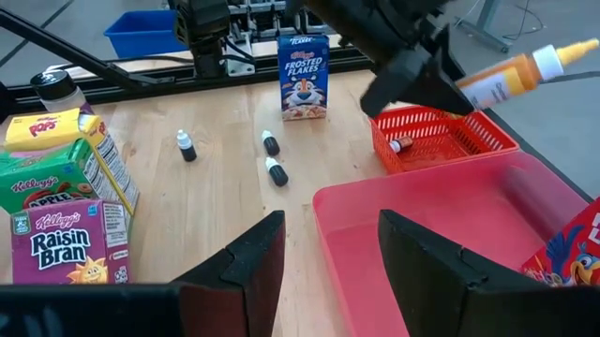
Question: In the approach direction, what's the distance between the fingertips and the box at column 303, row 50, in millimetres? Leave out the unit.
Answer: 355

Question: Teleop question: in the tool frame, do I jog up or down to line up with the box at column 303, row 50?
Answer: up

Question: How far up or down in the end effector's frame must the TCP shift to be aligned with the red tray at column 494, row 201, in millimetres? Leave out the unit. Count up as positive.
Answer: -110

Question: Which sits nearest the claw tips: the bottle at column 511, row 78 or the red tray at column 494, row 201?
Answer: bottle

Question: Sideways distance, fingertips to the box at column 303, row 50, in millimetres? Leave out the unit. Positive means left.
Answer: 9

